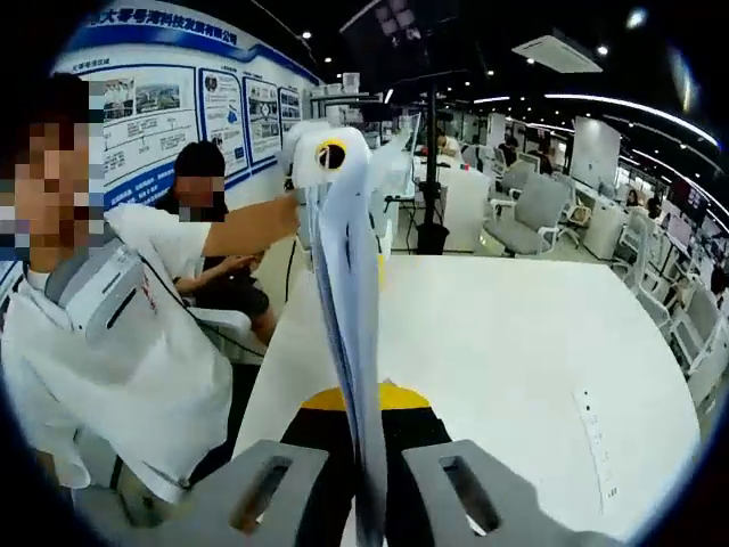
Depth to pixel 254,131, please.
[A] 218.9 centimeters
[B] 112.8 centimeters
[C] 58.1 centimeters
[A]

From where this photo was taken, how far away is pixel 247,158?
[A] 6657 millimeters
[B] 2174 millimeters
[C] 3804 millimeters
[B]

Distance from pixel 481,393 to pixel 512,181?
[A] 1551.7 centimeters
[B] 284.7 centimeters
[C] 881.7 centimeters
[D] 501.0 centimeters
[B]

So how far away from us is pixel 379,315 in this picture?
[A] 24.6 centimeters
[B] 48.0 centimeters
[B]

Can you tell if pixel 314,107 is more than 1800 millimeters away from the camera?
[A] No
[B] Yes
[B]

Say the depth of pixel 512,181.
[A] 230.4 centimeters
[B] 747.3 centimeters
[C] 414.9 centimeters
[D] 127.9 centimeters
[A]

